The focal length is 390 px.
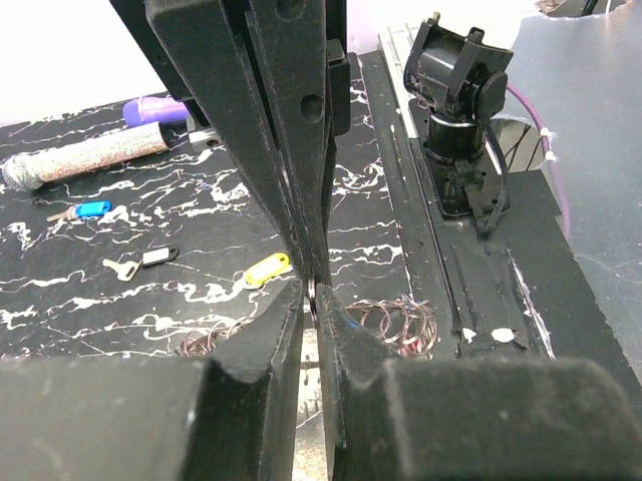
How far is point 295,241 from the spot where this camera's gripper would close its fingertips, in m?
0.02

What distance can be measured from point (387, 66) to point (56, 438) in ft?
2.11

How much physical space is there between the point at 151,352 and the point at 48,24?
53.5 centimetres

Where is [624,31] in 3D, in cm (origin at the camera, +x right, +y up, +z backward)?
(42.6, 29.1, -53.4)

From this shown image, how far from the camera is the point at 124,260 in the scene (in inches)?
18.22

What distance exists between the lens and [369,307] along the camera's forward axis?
371 mm

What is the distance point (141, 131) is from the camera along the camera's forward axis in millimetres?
539

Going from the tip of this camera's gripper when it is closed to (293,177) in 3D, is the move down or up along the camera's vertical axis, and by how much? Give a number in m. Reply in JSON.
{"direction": "up", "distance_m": 0.042}

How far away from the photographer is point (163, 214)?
493mm

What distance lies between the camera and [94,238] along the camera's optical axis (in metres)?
0.49

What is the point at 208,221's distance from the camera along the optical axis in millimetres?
473

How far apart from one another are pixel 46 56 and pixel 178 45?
2.271 feet

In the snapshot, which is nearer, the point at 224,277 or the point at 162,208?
the point at 224,277

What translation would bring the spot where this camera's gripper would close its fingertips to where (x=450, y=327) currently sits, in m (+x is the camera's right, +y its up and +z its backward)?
(0.127, -0.058, -0.208)

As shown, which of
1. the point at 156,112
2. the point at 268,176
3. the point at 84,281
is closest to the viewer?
the point at 268,176

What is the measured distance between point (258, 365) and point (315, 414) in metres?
0.28

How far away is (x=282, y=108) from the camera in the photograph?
0.13 metres

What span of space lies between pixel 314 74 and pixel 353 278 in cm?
29.0

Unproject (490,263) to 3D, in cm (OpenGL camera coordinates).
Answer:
(17.2, -1.9, -38.2)

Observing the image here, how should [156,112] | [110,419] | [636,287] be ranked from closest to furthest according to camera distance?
1. [110,419]
2. [636,287]
3. [156,112]

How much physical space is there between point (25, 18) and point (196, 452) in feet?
2.52

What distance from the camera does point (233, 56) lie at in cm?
11.6

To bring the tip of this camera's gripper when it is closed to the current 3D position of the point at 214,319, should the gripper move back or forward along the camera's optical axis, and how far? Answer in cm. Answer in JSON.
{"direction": "forward", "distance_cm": 24.9}

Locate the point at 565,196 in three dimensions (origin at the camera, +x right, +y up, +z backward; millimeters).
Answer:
(262, 49, -405)

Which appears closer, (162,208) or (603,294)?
(603,294)

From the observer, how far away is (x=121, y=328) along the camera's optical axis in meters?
0.41

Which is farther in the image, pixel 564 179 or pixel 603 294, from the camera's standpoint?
pixel 564 179
